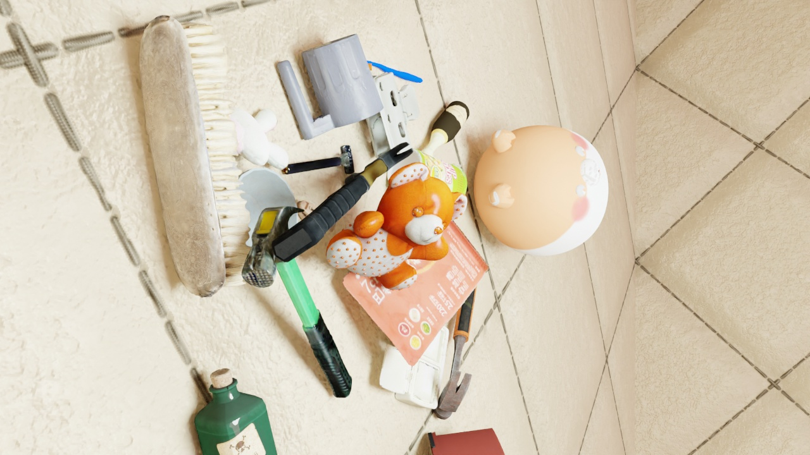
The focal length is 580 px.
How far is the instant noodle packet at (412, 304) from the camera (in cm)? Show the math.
Opposite edges: (376, 324), (472, 244)
Physical span across the line of sight ≈ 18.8 cm
Span in the image = √((472 − 376)² + (324 − 244)²) = 125 px
Depth = focal length × physical span ÷ span in the image = 580 × 18.8 ÷ 125 = 87.2 cm
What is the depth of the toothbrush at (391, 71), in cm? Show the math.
Opposite edges: (367, 62), (422, 81)
Physical span across the line of sight ≈ 9.6 cm
Span in the image = √((422 − 367)² + (81 − 62)²) = 58 px
Depth = focal length × physical span ÷ span in the image = 580 × 9.6 ÷ 58 = 96.0 cm
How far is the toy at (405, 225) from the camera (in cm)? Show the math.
Opposite edges: (428, 167), (334, 267)
Physical span across the line of sight ≈ 17.7 cm
Span in the image = √((428 − 334)² + (267 − 167)²) = 137 px
Depth = focal length × physical span ÷ span in the image = 580 × 17.7 ÷ 137 = 74.9 cm
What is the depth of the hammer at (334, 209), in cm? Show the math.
Opposite edges: (276, 258), (409, 145)
Physical span across the line of sight ≈ 20.3 cm
Span in the image = √((409 − 276)² + (258 − 145)²) = 175 px
Depth = focal length × physical span ÷ span in the image = 580 × 20.3 ÷ 175 = 67.3 cm
